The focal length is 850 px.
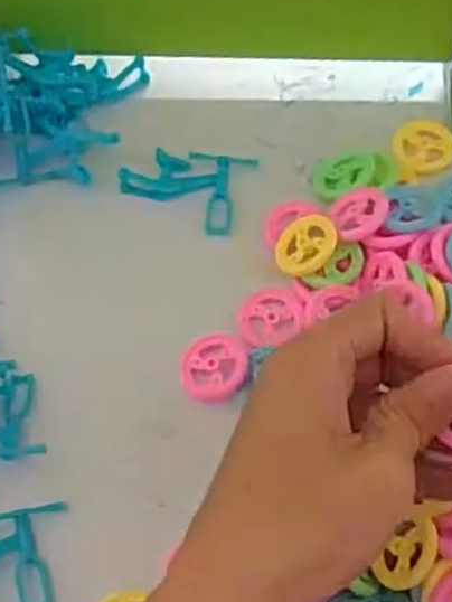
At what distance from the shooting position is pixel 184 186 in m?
0.41

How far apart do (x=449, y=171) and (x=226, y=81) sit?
123 mm

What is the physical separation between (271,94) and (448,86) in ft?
0.29

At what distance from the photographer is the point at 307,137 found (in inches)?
16.56

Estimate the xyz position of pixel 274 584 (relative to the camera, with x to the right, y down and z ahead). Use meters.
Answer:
(0.013, 0.078, 0.230)

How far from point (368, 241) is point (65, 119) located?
0.525 feet

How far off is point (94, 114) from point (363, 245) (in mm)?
151

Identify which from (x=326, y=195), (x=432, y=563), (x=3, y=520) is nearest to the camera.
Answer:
(x=432, y=563)

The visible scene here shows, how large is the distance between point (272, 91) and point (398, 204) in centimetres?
10.0

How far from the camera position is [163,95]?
1.426 ft

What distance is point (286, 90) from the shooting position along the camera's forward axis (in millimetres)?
437

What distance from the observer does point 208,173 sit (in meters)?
0.41

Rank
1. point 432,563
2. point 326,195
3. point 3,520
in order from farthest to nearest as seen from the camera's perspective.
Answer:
point 326,195, point 3,520, point 432,563

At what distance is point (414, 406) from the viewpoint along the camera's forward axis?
264mm

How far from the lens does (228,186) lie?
0.41 meters

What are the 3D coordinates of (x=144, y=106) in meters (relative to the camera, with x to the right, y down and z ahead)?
(-0.040, -0.096, 0.430)

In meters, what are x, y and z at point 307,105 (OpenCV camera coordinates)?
(0.041, -0.097, 0.430)

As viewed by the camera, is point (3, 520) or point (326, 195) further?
point (326, 195)

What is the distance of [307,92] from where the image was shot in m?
0.44

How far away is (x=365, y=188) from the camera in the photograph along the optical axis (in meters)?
0.39

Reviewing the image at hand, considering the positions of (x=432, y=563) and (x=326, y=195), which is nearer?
(x=432, y=563)

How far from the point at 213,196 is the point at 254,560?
21.2 centimetres
